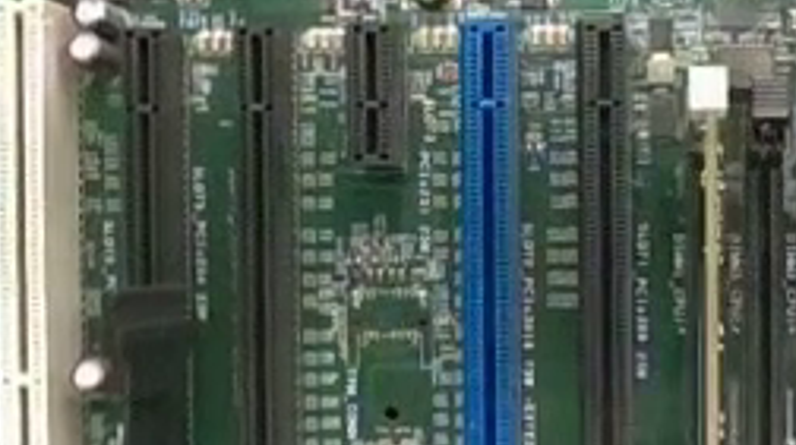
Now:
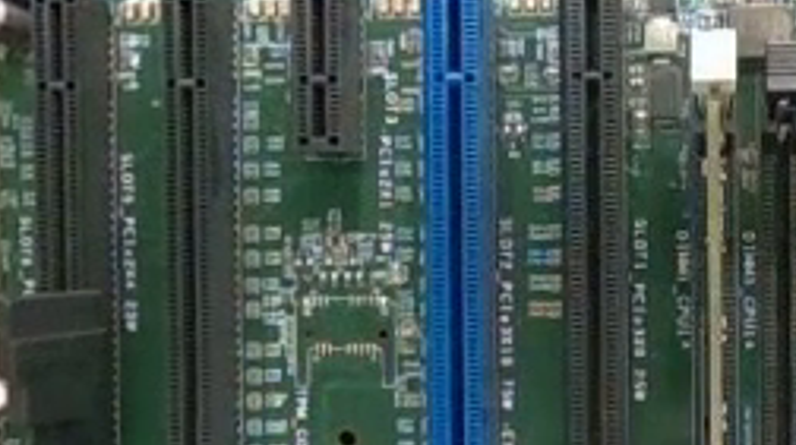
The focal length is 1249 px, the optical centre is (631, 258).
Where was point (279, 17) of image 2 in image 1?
[332, 50]
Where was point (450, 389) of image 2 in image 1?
[483, 369]
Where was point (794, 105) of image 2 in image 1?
[774, 129]
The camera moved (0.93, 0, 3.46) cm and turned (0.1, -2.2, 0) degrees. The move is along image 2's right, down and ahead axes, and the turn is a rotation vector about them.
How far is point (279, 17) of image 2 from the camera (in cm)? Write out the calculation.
Match in image 1: (332, 50)
Lens distortion: small
Without the rotation = (332, 50) rotated by (-0.1, 2.2, 0) degrees = (382, 54)
Shift in x = 382 - 279 = 103 px
Pixels from centre = 382 - 631 = -249 px
Depth = (focal length · move right - pixels from centre · move ahead) / shift = (1249 · 0.93 - (-249) · 3.46) / 103 = (1161.57 - (-861.54)) / 103 = 2023.11 / 103 = 19.6 cm
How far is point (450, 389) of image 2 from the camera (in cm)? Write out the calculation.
Match in image 1: (483, 369)
Lens distortion: small
Without the rotation = (483, 369) rotated by (-0.1, 2.2, 0) degrees = (531, 371)
Shift in x = 531 - 450 = 81 px
Pixels from centre = 531 - 631 = -100 px
Depth = (focal length · move right - pixels from centre · move ahead) / shift = (1249 · 0.93 - (-100) · 3.46) / 81 = (1161.57 - (-346)) / 81 = 1507.57 / 81 = 18.6 cm
